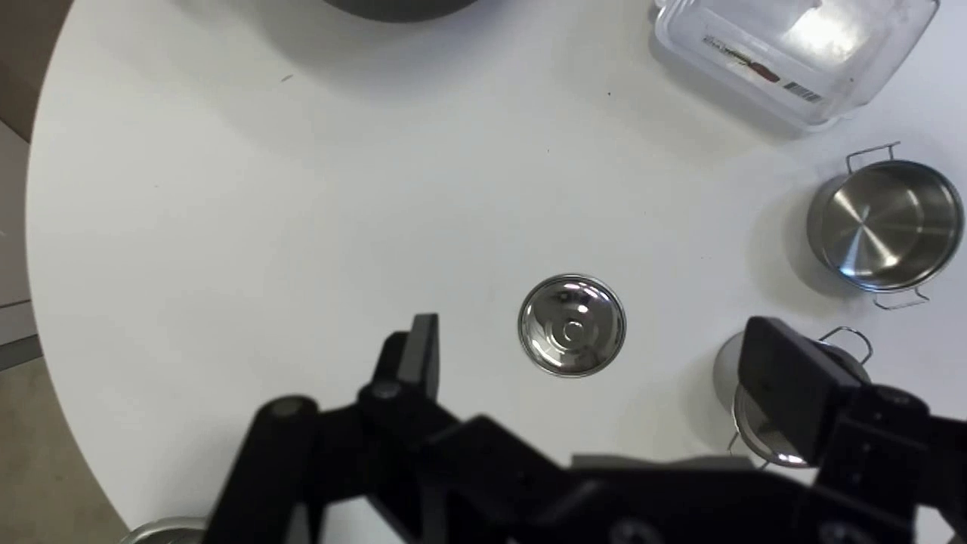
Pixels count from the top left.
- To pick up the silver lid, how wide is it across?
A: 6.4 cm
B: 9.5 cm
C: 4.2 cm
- B: 9.5 cm
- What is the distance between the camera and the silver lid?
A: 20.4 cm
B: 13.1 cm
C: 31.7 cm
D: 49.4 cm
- D: 49.4 cm
